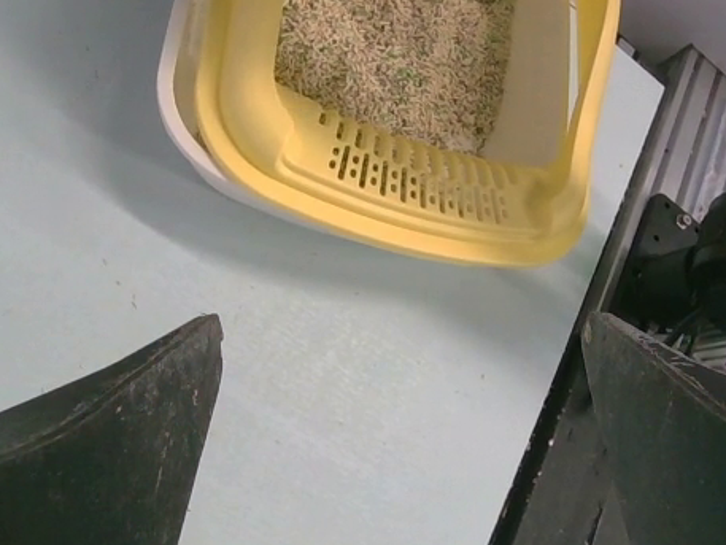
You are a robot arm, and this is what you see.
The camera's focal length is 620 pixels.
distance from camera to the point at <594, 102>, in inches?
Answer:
Somewhere near 16.4 inches.
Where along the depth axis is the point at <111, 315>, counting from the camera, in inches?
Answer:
14.9 inches from the camera.
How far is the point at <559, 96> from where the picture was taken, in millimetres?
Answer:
That's 438 millimetres.
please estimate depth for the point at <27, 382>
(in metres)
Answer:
Looks like 0.356 metres.
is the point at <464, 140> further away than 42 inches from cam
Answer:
No
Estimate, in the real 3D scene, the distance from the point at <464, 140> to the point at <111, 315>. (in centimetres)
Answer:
I'd say 29.1 centimetres.
